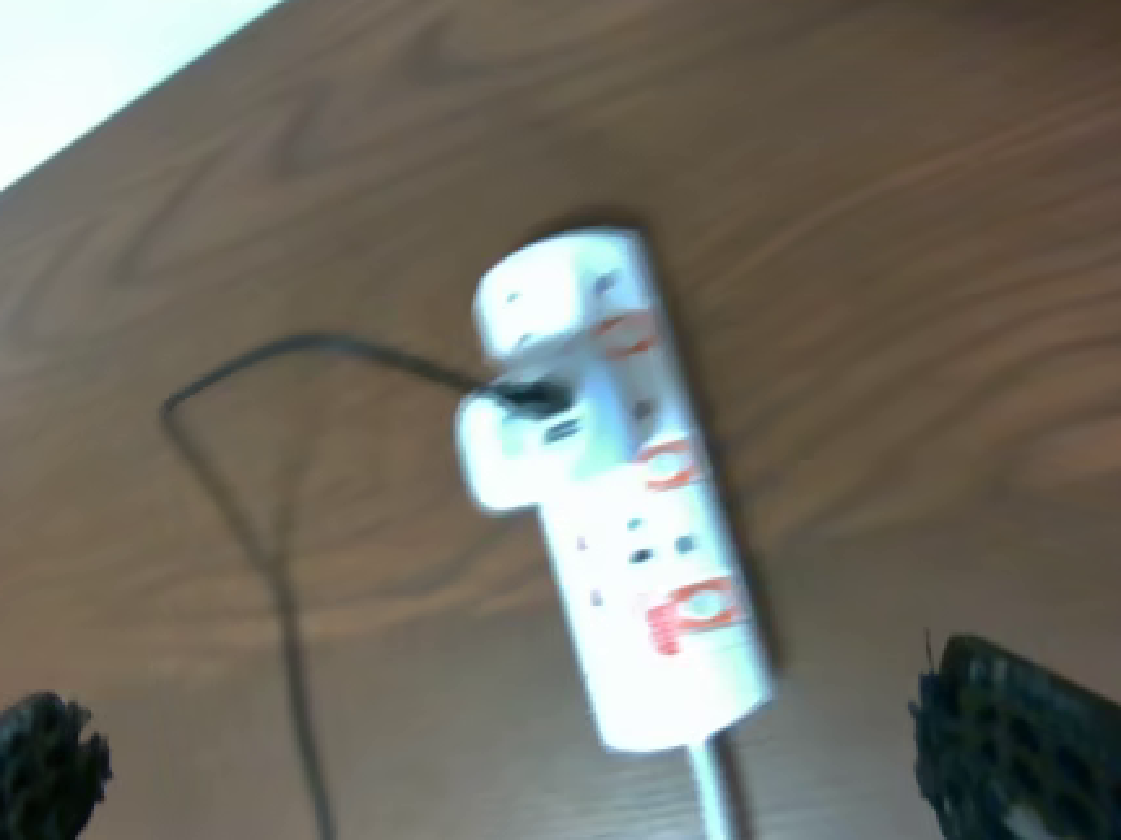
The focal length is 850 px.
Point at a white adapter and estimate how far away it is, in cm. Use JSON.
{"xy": [604, 464], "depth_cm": 30.5}
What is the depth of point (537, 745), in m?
0.366
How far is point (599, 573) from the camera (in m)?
0.332
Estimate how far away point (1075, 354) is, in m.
0.286
